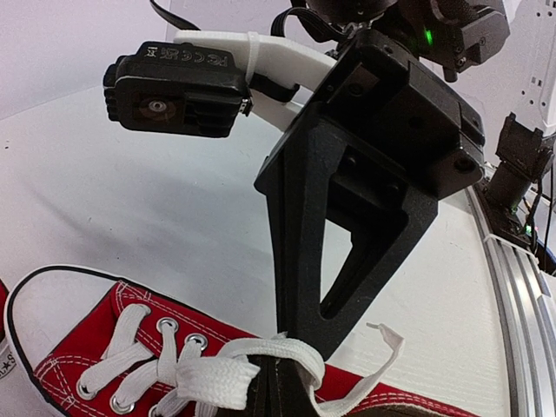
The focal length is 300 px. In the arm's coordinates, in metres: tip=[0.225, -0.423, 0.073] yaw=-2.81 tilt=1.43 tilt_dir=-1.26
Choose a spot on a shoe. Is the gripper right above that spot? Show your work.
Shoe: at (102, 345)
Where the gripper would land: (271, 352)
Offset right in the picture ≈ -0.069 m
Offset up in the picture ≈ 0.003 m
Picture right, in the arm's axes = (cos(yaw), sin(yaw)) = (cos(-2.81), sin(-2.81)) = (-0.946, -0.326)
Picture up, in the arm's axes = (-sin(yaw), cos(yaw)) = (0.326, -0.946)
Move = offset right × picture right + offset up × picture up = -0.069 × (-0.946, -0.326) + 0.003 × (0.326, -0.946) = (0.066, 0.020) m
Target = tip + move = (0.225, -0.423) + (0.066, 0.020) = (0.291, -0.403) m
Distance to move = √(0.066² + 0.020²) = 0.069 m
Lined up (within 0.02 m)? 0.069 ≥ 0.02, so no
